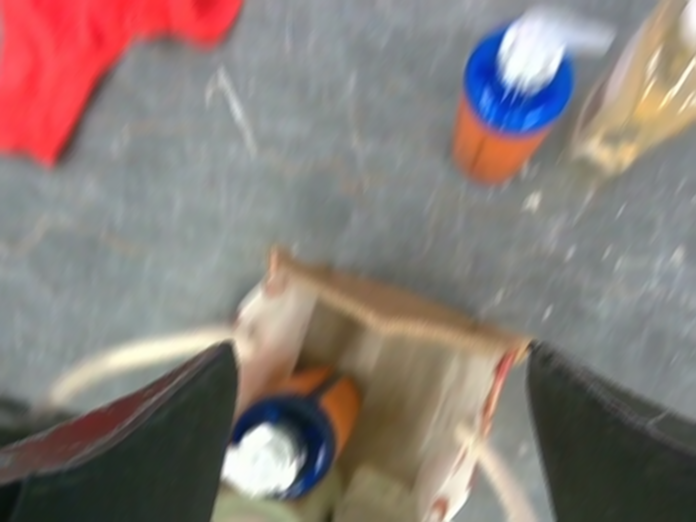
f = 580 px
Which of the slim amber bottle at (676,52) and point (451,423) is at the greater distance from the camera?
point (451,423)
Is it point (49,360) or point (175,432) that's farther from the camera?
point (49,360)
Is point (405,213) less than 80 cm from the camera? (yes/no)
yes
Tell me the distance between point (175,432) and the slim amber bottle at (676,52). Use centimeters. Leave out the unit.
27.0
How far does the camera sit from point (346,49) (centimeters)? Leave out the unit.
44.3
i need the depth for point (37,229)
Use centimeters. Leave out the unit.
46.2
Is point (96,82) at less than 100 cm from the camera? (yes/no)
yes
